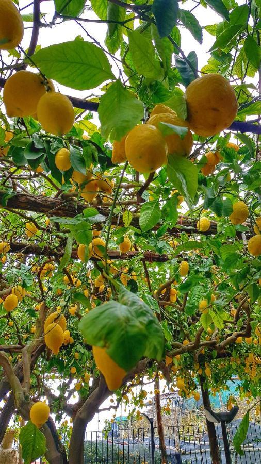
How long is the glossy leaf located at (75, 64) at its longest point? 4.4 inches
Is the large ripe lemon located at (210, 104)'s width bigger than 2 inches? yes
How far from the glossy leaf located at (75, 64) is the large ripe lemon located at (210, 104)? 8.0 inches
Before I do anything, I need to know how wide the green leaf located at (124, 329) is. 2.7 inches
